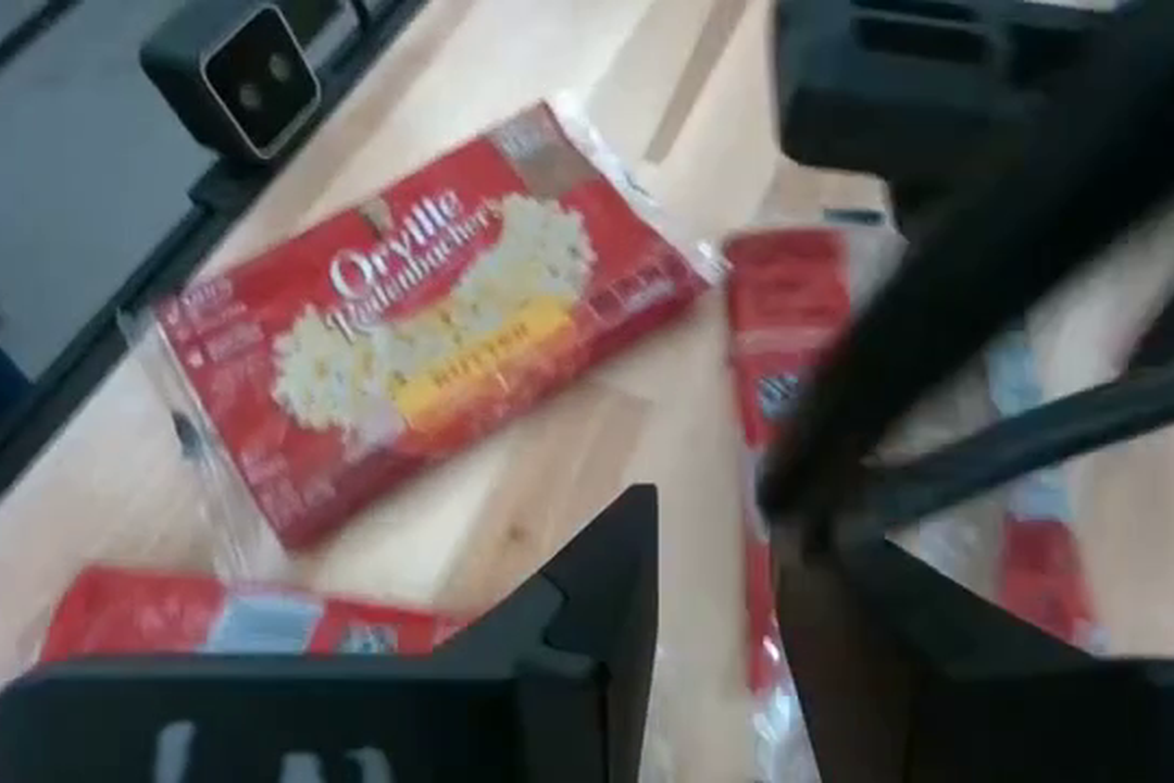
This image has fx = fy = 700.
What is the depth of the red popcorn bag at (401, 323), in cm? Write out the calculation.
Physical size ≈ 17.6 cm
Endpoints: (200, 445), (632, 185)
Size in pixels = √((632 - 200)² + (445 - 185)²) = 504 px
Distance = focal length × physical size / size in pixels = 700 × 17.6 / 504 = 24.4 cm
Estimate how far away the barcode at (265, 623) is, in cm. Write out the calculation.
Physical size ≈ 2.6 cm
Endpoints: (216, 622), (316, 625)
Size in pixels = √((316 - 216)² + (625 - 622)²) = 100 px
Distance = focal length × physical size / size in pixels = 700 × 2.6 / 100 = 18.2 cm
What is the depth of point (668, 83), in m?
0.312
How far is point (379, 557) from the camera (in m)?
0.208
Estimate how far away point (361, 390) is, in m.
0.223
